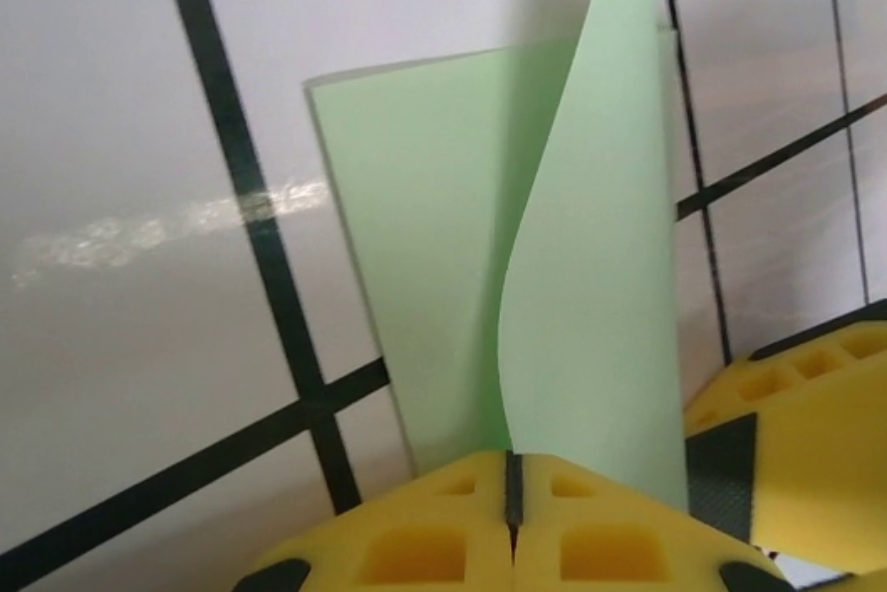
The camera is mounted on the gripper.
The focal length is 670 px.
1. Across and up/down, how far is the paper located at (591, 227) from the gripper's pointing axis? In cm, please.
To center the paper located at (591, 227) on the tool axis, the gripper moves 1.2 cm to the right and 2.7 cm up.
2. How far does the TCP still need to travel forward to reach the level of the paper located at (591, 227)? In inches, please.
Projected onto the approach axis, the distance from the fingertips to the paper located at (591, 227) comes to 1.1 in.
